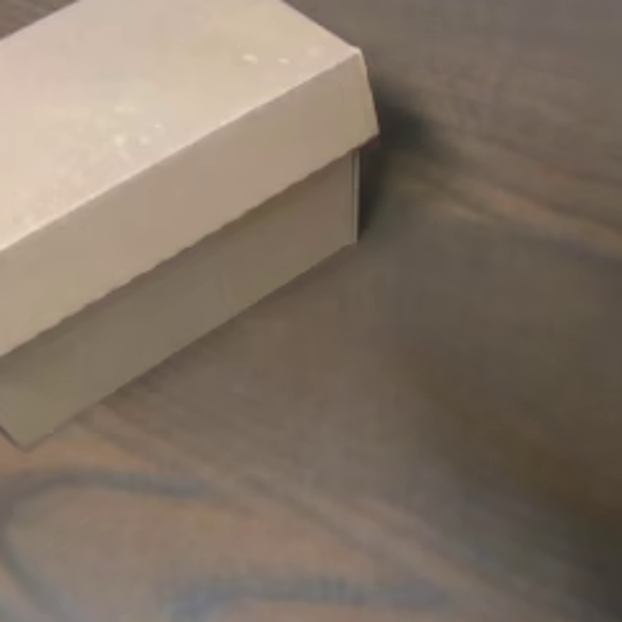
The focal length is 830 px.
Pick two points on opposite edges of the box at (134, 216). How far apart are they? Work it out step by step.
Real span ~ 15.8 cm
Endpoints: (38, 23), (195, 338)
Apparent span = sqrt((195 - 38)**2 + (338 - 23)**2) = 352 px
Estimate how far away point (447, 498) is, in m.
0.353
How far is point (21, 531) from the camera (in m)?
0.363
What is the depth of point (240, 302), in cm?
39.7
